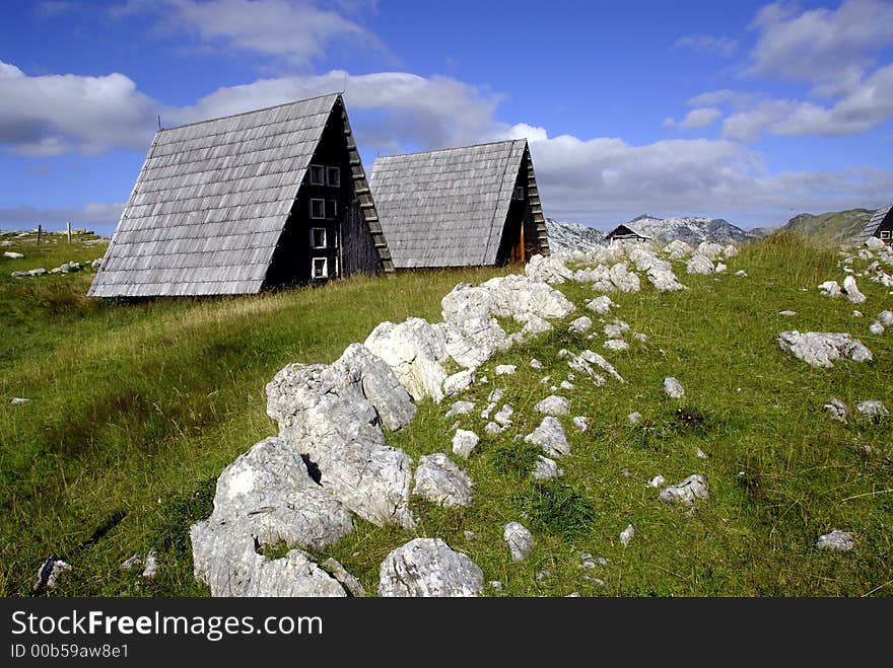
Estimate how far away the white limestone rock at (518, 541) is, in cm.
562.3
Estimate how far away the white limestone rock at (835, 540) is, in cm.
552.7
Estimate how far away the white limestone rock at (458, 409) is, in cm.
772.3
